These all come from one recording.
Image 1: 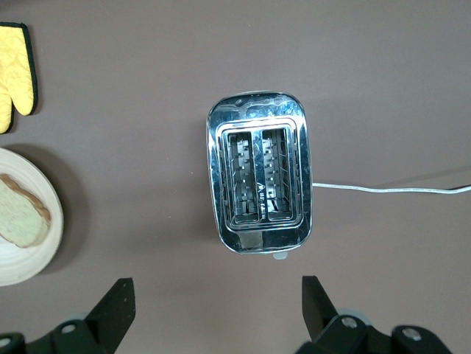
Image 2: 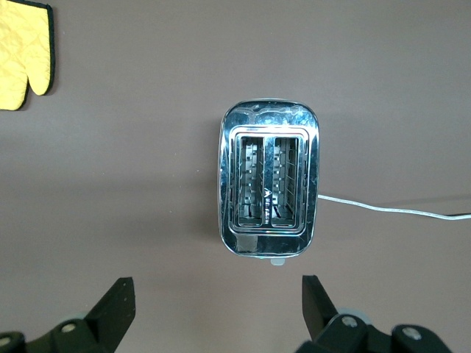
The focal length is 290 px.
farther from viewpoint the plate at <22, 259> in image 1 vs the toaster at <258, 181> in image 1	the plate
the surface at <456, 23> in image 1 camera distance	56.3 centimetres
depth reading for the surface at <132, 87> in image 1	60.0 centimetres
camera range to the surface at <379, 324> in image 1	65.2 centimetres
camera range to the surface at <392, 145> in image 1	59.8 centimetres
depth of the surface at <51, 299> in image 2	67.2 centimetres
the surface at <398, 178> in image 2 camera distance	61.1 centimetres
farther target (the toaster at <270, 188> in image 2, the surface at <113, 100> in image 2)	the surface at <113, 100> in image 2
